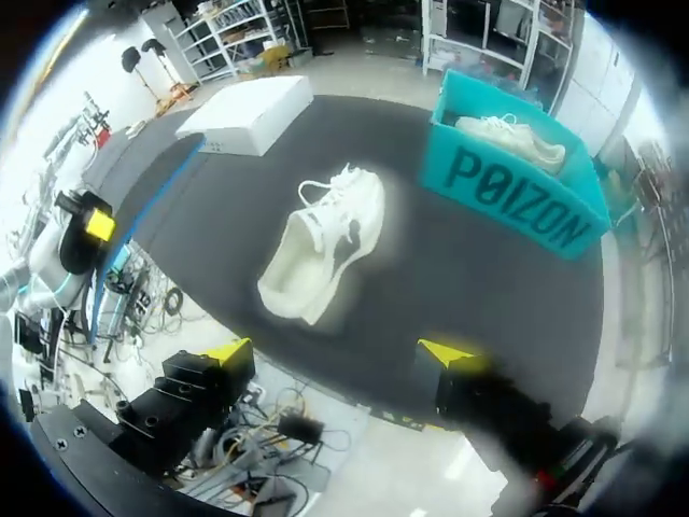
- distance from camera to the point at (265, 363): 0.950 m
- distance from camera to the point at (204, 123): 0.493 m
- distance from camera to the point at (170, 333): 1.182 m
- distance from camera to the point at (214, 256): 0.428 m
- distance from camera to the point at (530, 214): 0.300 m
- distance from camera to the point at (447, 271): 0.351 m
